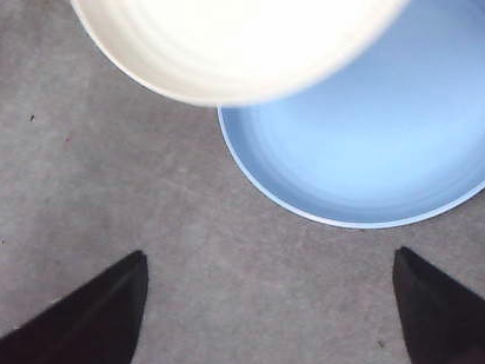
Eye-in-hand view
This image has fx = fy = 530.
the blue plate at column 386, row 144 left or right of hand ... right
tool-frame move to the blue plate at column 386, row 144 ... right: 2.9 inches / down: 2.0 inches / forward: 8.0 inches
